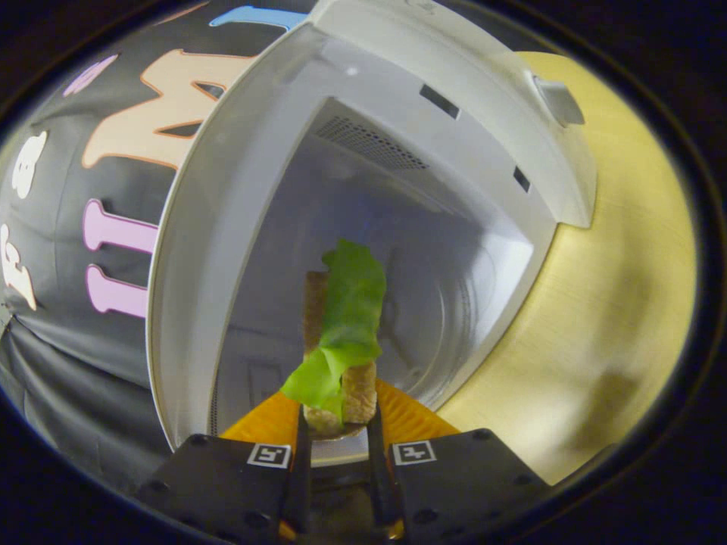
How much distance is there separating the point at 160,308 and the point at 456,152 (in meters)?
0.146

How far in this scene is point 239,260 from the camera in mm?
71

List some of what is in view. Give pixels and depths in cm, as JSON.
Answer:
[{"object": "open microwave", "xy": [394, 174], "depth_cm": 15.4}, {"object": "sandwich", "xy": [345, 332], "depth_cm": 10.8}]

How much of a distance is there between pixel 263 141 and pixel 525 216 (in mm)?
165

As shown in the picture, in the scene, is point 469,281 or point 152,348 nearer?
point 152,348

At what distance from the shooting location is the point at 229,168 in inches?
2.28

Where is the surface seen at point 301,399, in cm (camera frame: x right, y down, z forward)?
(-2.7, 6.5, 9.1)

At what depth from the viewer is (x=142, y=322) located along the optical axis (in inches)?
13.96

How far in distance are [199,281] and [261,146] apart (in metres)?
0.054

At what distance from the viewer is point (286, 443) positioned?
0.217 ft

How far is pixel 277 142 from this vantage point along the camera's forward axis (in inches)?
2.43

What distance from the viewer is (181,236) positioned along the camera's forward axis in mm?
58

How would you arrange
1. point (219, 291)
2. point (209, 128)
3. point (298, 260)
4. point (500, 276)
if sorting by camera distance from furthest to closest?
point (298, 260), point (500, 276), point (219, 291), point (209, 128)

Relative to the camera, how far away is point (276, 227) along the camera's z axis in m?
0.248

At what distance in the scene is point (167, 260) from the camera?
0.058m

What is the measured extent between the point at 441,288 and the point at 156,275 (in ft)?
0.690

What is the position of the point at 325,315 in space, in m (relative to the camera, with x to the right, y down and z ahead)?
(-0.018, 0.024, 0.114)

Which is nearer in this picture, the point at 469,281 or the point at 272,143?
the point at 272,143
